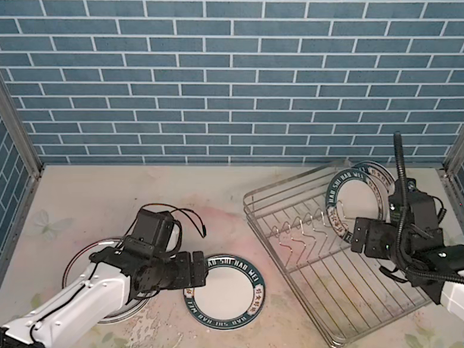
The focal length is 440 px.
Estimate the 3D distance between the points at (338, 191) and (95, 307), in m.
0.69
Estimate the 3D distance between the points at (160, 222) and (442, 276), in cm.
41.8
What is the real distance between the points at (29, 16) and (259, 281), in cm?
75.7
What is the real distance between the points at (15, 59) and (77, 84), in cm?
14.1
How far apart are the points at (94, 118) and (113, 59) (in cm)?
19.1
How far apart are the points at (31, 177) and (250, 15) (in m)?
0.77
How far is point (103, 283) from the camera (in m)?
0.58
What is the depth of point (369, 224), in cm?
78.0
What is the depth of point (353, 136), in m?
1.20
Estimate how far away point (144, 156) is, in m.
1.26
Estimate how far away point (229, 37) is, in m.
0.97
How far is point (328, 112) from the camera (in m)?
1.13
